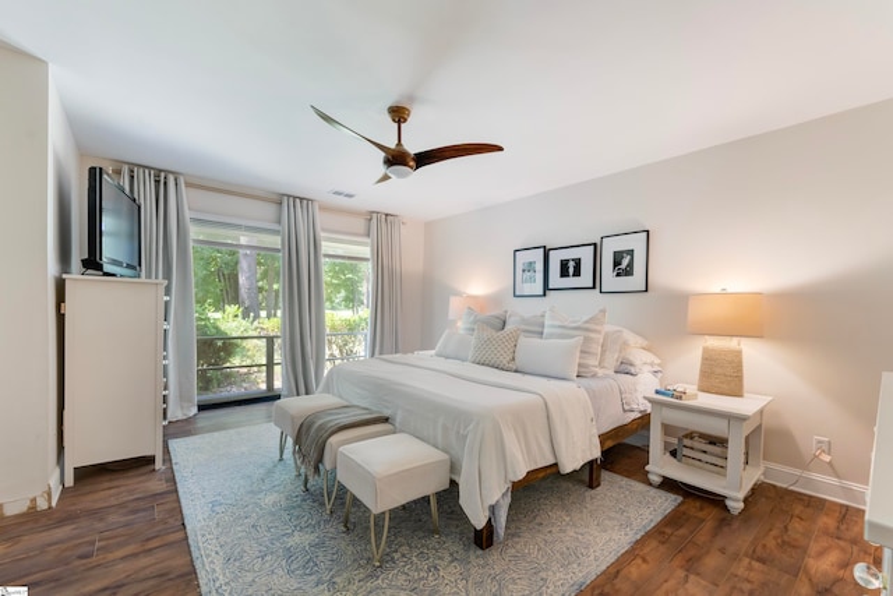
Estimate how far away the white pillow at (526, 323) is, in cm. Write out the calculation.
Edge pixels: (504, 322), (544, 325)
Real span ≈ 36.3 cm
Span in pixels = √((544 - 504)² + (325 - 322)²) = 40 px
Focal length ≈ 400 px
Depth = focal length × real span / span in pixels = 400 × 36.3 / 40 = 363.0 cm
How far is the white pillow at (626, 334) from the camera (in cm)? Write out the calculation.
Edge pixels: (606, 325), (647, 347)
Real span ≈ 40.0 cm
Span in pixels = √((647 - 606)² + (347 - 325)²) = 47 px
Depth = focal length × real span / span in pixels = 400 × 40.0 / 47 = 340.4 cm
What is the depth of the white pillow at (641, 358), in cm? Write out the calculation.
Edge pixels: (622, 354), (661, 362)
Real span ≈ 32.6 cm
Span in pixels = √((661 - 622)² + (362 - 354)²) = 40 px
Depth = focal length × real span / span in pixels = 400 × 32.6 / 40 = 326.0 cm
